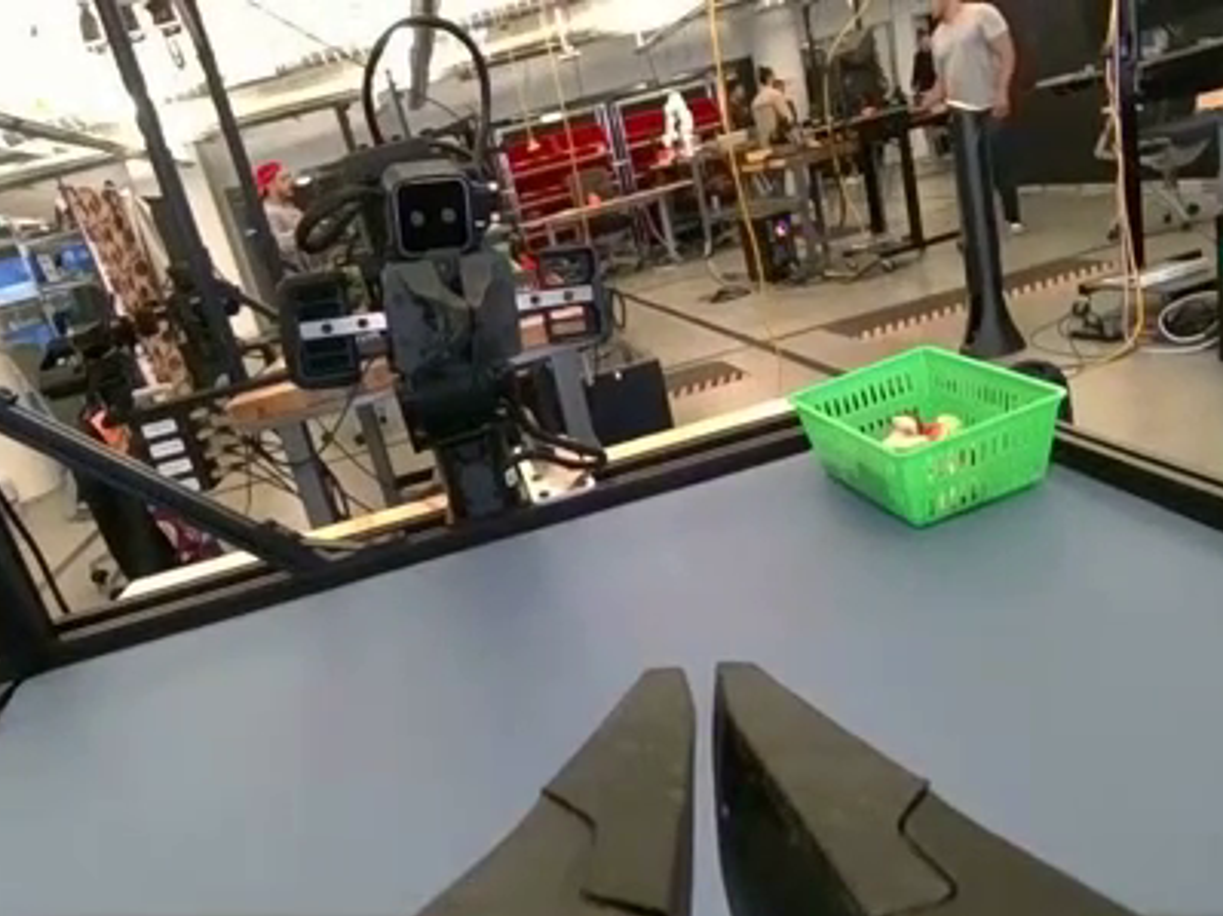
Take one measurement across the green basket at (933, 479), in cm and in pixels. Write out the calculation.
True size ≈ 14.2 cm
Edge pixels: (830, 470), (1054, 387)
Apparent size = sqrt((1054 - 830)^2 + (470 - 387)^2) = 239 px
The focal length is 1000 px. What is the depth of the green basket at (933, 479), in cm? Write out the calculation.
Depth = focal length * true size / apparent size = 1000 * 14.2 / 239 = 59.4 cm
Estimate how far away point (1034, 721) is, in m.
0.382
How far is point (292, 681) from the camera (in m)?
0.585
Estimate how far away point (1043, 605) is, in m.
0.463
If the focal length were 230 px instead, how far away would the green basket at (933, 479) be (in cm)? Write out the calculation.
Depth = focal length * true size / apparent size = 230 * 14.2 / 239 = 13.7 cm
